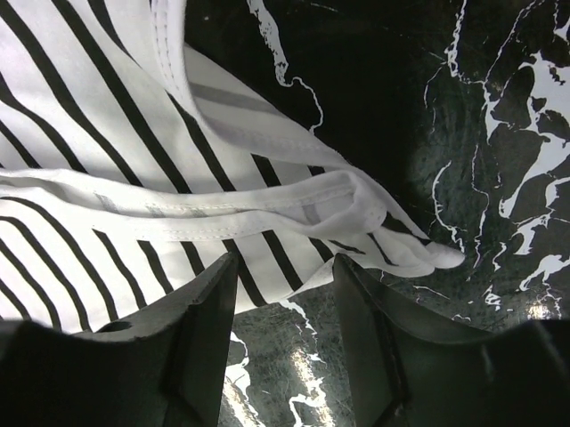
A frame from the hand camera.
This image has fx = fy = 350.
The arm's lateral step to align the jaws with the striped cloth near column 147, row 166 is 5.6 centimetres to the left.
